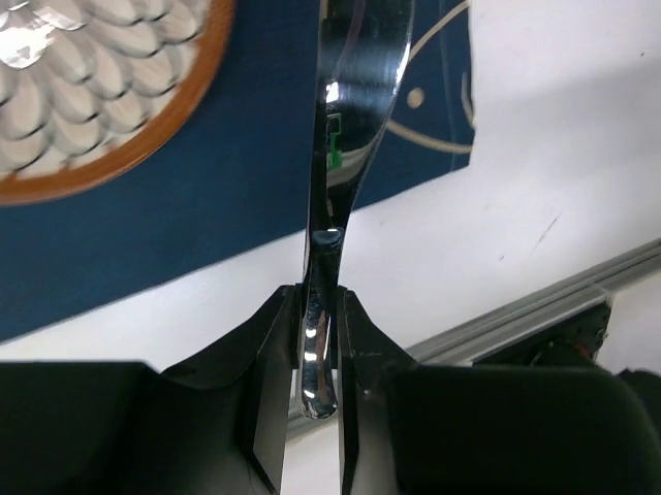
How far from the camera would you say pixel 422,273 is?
34.3 cm
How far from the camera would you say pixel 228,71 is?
21.9 cm
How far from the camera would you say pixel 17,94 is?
18.2 cm
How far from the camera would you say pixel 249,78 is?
22.4 cm
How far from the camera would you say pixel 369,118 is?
12.1 cm
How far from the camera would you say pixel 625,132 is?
36.6 cm
